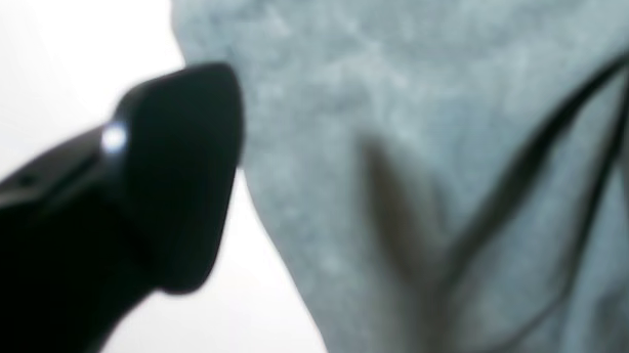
Q: How far off is the surface at (55,186) from whoever took this picture?
1) 11.6 cm
2) 17.7 cm
3) 7.6 cm
4) 4.9 cm
A: 3
Q: please estimate depth for the surface at (171,206)
1) 8.7 cm
2) 4.0 cm
A: 1
Q: Estimate the true distance between the surface at (169,345) and the surface at (262,320).
1) 5.9 cm
2) 3.1 cm
A: 1
Q: What is the distance between the camera and the surface at (128,269)?
1) 38.7 cm
2) 8.3 cm
3) 3.9 cm
4) 18.0 cm
A: 2
